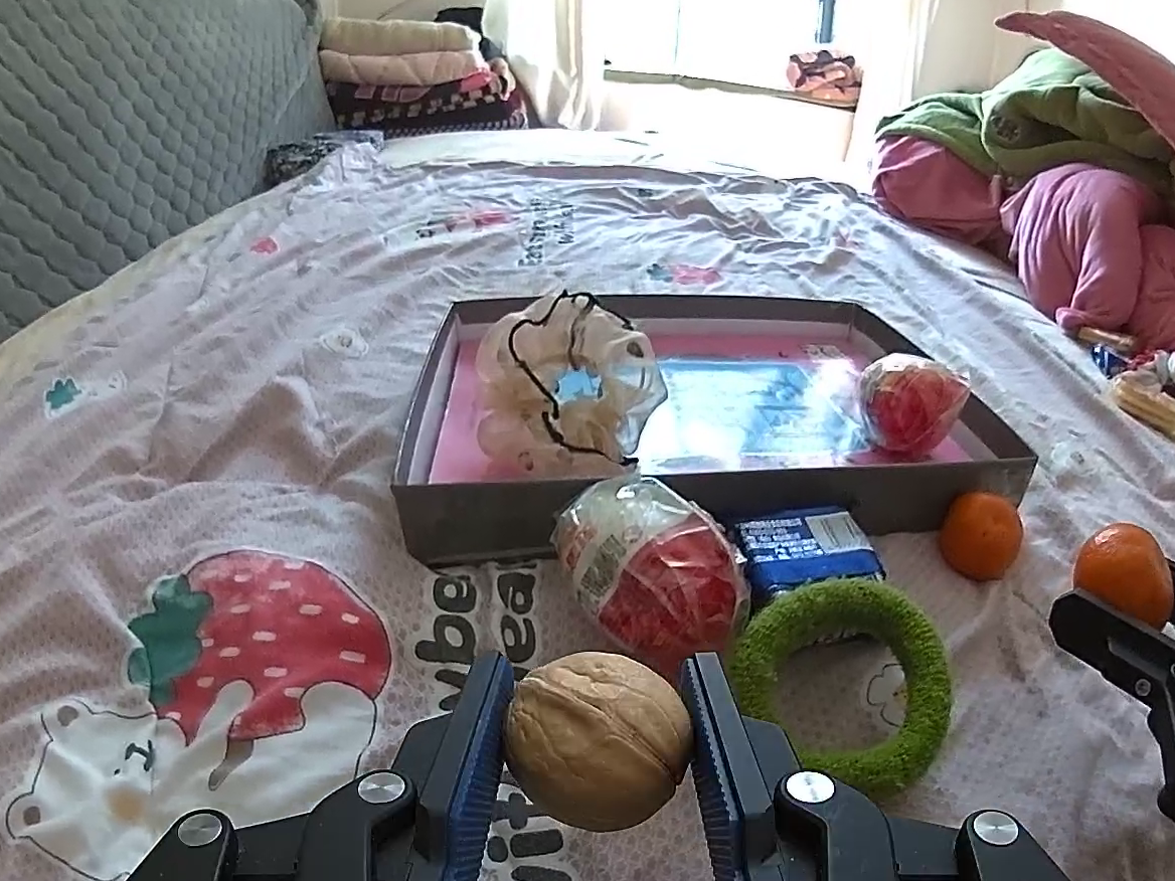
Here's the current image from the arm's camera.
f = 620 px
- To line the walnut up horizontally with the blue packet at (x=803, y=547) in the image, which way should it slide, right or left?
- Right
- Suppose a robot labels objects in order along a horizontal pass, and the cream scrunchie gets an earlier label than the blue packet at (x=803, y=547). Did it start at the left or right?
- Left
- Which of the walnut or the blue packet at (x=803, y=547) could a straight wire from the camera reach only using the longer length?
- The blue packet
